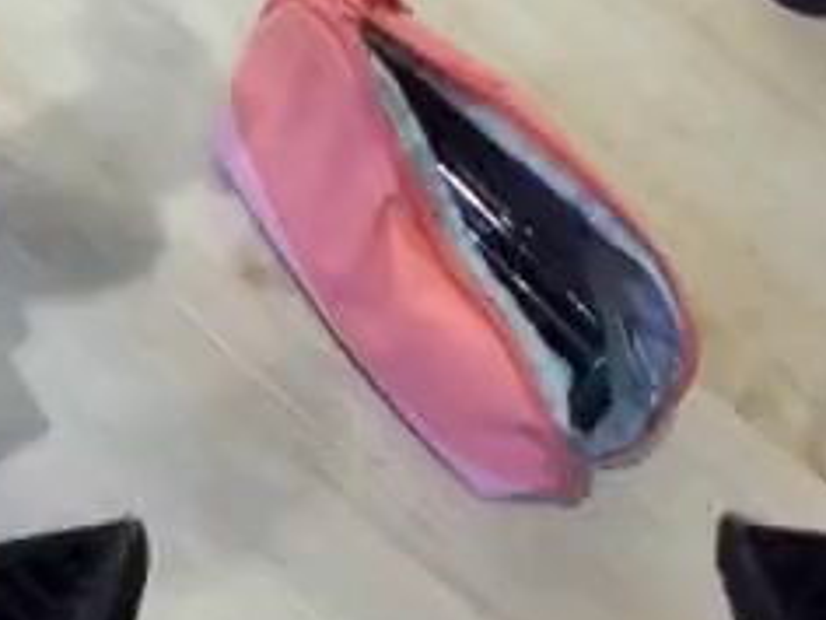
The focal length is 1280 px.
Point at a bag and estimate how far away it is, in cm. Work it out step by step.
Location: (453, 264)
Opposite edges: (256, 25), (638, 454)
Size in the image = √((638 − 256)² + (454 − 25)²) = 574 px
Physical size ≈ 22.5 cm
Distance = focal length × physical size ÷ size in the image = 1280 × 22.5 ÷ 574 = 50.2 cm
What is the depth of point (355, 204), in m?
0.492
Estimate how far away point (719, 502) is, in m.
0.537
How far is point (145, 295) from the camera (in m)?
0.534
